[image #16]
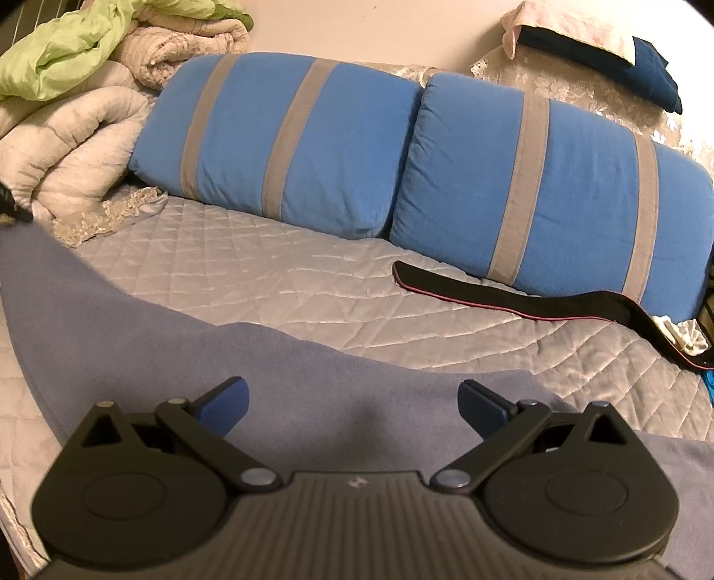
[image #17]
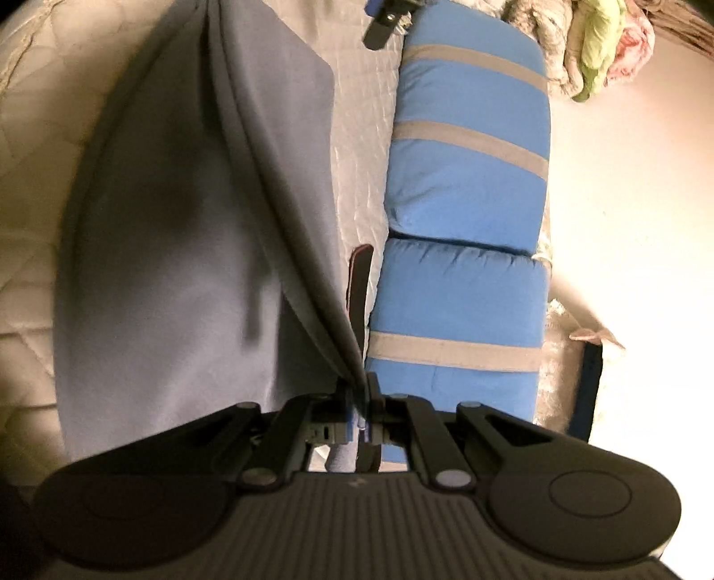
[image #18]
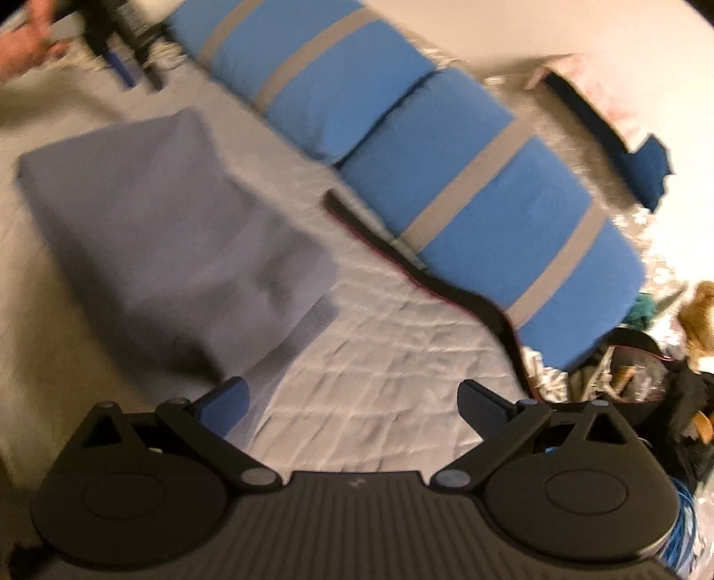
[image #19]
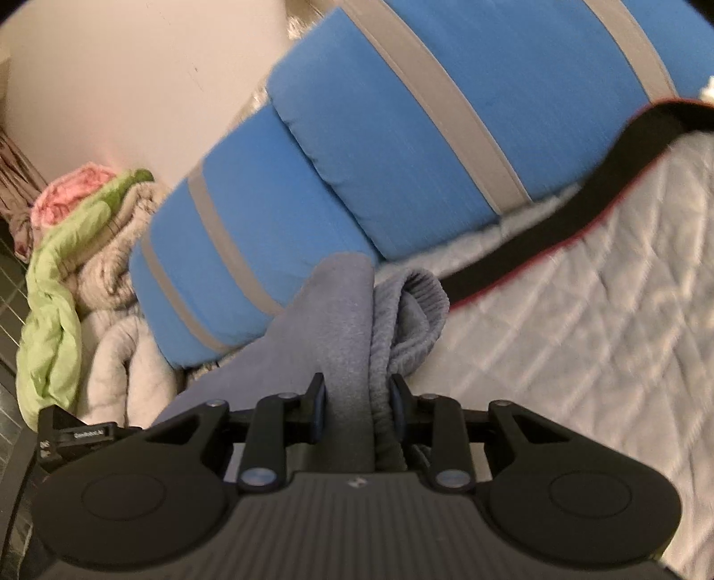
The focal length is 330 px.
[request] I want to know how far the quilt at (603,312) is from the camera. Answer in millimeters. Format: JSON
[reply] {"result_mm": 191}
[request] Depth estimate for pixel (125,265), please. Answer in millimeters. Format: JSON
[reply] {"result_mm": 716}
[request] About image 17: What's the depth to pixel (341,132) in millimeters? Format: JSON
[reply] {"result_mm": 362}
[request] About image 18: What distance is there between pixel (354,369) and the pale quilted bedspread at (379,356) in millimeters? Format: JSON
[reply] {"result_mm": 44}
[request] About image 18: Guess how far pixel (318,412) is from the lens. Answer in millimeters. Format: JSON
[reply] {"result_mm": 259}
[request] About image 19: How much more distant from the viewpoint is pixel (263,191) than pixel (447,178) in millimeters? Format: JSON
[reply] {"result_mm": 119}
